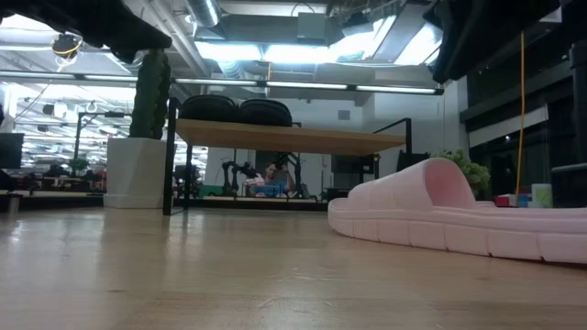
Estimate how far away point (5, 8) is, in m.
0.355
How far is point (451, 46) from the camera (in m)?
0.274
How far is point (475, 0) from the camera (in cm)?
27.3
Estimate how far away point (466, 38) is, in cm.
24.0
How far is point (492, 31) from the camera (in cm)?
23.3
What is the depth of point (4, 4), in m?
0.346
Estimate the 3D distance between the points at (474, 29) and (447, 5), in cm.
6.2
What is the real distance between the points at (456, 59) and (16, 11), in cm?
48.2
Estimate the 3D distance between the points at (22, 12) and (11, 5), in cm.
1.1
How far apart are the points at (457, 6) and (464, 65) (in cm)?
6.9
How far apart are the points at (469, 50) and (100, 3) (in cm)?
38.4
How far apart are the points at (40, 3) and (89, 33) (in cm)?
9.3
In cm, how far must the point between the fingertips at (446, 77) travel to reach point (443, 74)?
1.3
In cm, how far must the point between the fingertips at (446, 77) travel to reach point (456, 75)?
1.6
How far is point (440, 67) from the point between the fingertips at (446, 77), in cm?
1.6
